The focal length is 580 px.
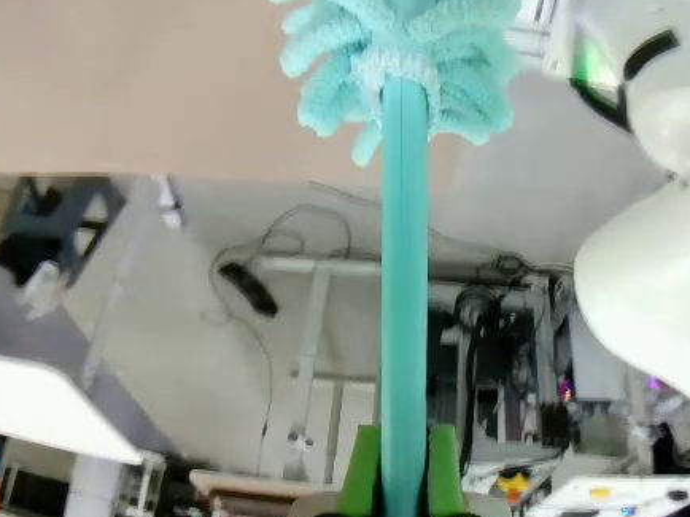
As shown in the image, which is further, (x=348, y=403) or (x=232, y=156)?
(x=348, y=403)

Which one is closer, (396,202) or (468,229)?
(396,202)

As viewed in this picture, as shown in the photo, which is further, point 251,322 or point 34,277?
point 251,322

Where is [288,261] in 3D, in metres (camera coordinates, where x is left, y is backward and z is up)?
(0.215, -2.192, -0.011)

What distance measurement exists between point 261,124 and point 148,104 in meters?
0.121

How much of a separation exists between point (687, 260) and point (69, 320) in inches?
124.44

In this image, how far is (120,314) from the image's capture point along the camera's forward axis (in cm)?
274.4

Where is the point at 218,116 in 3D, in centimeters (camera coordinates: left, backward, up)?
(12.9, -56.5, 14.3)

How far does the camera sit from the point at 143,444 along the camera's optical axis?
435.2 centimetres

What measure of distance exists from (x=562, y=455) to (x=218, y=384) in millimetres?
2118

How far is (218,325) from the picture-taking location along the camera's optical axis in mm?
2683

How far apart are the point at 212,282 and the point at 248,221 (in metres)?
0.456

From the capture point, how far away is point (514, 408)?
77.15 inches

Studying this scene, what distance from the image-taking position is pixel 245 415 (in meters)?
3.544

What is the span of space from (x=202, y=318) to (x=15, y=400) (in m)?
1.327

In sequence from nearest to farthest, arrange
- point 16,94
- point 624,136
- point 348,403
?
1. point 16,94
2. point 624,136
3. point 348,403

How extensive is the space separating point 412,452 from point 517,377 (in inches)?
77.50

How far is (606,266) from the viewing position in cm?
35.8

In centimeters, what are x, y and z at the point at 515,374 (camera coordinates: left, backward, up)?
(-60.5, -195.9, -41.0)

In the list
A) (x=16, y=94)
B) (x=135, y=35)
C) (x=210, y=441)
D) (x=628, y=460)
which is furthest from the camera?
(x=210, y=441)

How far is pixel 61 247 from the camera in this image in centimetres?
164.0

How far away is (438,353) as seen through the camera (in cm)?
201.8

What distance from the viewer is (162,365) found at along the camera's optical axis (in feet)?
10.274
